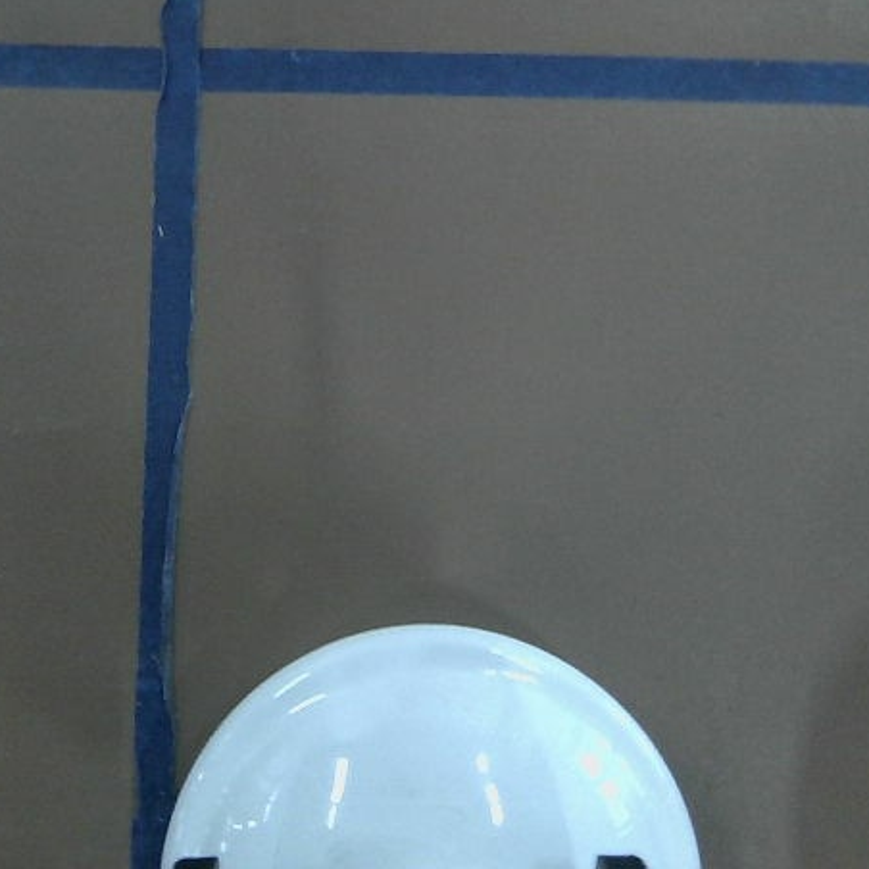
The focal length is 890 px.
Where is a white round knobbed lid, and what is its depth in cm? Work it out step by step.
Pixel: (410, 744)
Endpoints: (206, 746), (652, 746)
Apparent span = 652 − 206 = 446 px
True span ≈ 9.2 cm
Depth = focal length × true span / apparent span = 890 × 9.2 / 446 = 18.4 cm
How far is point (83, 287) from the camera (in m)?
0.20
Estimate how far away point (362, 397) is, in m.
0.20
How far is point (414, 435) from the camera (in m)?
0.20
